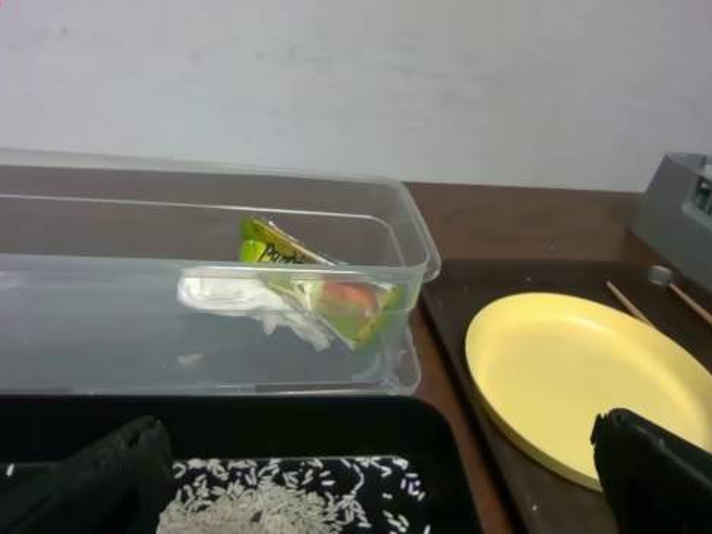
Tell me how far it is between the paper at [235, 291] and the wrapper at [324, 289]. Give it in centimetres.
Best guess: 4.8 cm.

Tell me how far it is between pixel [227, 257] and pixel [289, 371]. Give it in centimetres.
Best guess: 11.8 cm.

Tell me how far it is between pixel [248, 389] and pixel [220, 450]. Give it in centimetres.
Best guess: 4.4 cm.

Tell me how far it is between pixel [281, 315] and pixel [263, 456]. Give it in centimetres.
Best guess: 7.8 cm.

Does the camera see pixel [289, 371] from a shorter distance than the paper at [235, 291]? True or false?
False.

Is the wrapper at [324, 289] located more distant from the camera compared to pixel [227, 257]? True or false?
False.

